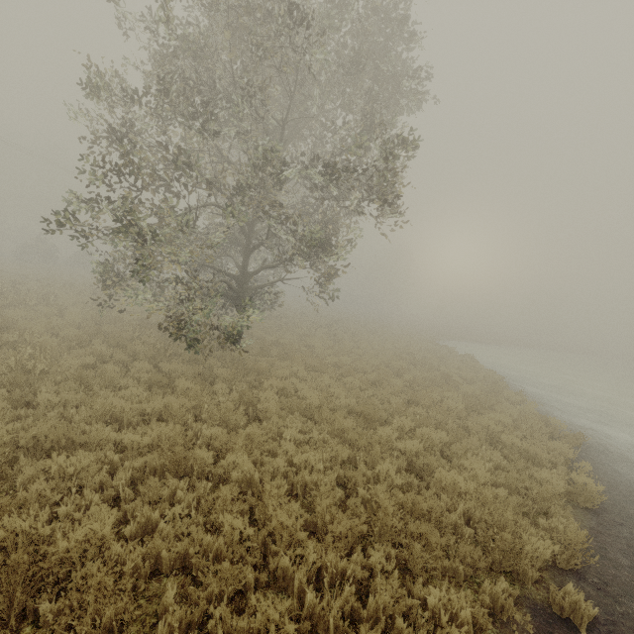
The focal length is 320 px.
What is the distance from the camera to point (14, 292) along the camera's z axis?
15625 millimetres

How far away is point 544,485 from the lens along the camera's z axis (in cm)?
646

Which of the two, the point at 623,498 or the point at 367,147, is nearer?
the point at 623,498

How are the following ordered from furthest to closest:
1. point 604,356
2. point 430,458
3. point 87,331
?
point 604,356 > point 87,331 > point 430,458

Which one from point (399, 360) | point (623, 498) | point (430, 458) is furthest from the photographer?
point (399, 360)

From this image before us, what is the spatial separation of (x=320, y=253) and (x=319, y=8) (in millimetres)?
6874

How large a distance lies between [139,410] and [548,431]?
12315 mm

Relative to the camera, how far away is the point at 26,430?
5754mm

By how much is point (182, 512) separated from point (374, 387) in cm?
876

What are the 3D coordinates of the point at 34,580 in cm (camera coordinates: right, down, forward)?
(-289, 268, 323)

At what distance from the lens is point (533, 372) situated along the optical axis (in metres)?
26.2

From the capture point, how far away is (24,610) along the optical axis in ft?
10.8

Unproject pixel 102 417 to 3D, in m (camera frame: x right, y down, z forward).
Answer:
(-4.60, 2.16, 6.80)

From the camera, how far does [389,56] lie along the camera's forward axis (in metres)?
10.7

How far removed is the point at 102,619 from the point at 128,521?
68.0 inches

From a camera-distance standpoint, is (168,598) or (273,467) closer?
(168,598)

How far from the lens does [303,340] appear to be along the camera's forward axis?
63.7 ft

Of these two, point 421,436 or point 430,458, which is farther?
point 421,436

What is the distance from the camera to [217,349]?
13570 millimetres

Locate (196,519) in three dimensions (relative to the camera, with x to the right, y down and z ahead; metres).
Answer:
(-1.81, 3.05, 4.77)

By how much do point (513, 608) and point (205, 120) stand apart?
37.6ft

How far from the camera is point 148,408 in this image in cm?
694
